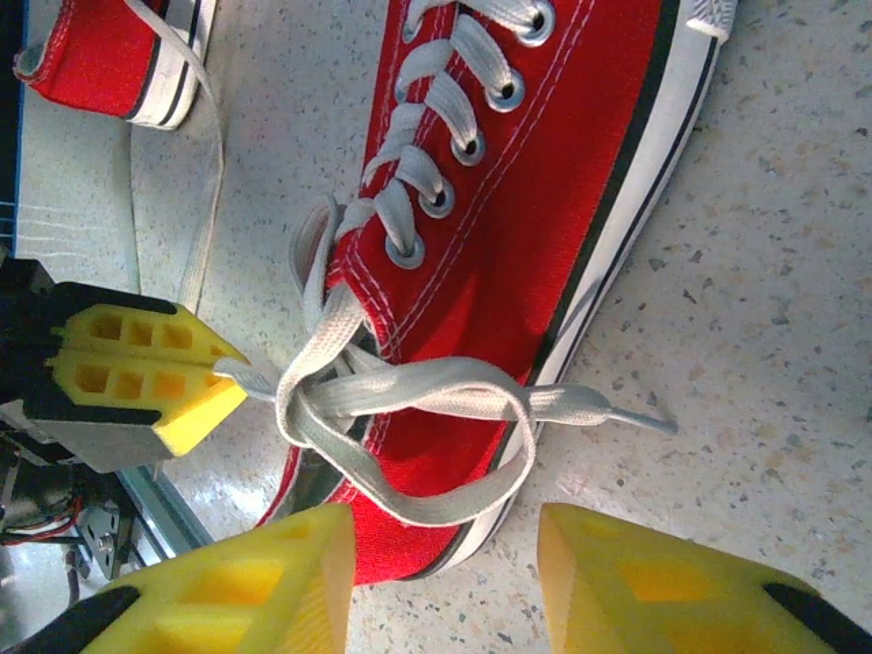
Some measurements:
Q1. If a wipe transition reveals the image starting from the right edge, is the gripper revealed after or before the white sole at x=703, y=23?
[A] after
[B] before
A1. A

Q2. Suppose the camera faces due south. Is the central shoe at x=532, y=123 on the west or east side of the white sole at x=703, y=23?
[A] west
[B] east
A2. B

